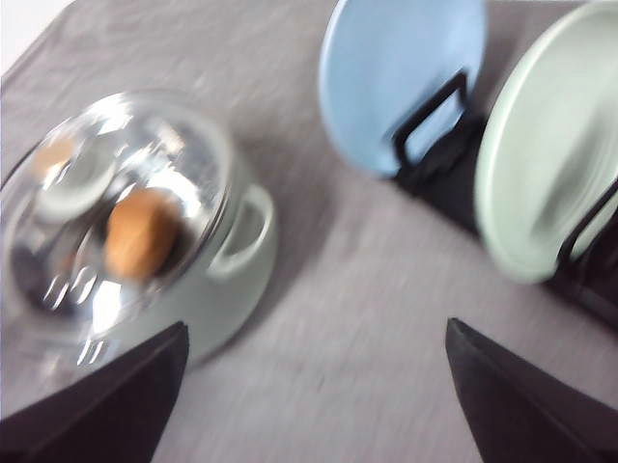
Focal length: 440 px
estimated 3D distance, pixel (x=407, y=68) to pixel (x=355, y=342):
27.1 centimetres
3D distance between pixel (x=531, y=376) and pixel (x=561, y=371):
31.3 centimetres
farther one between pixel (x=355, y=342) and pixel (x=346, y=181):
Pixel (x=346, y=181)
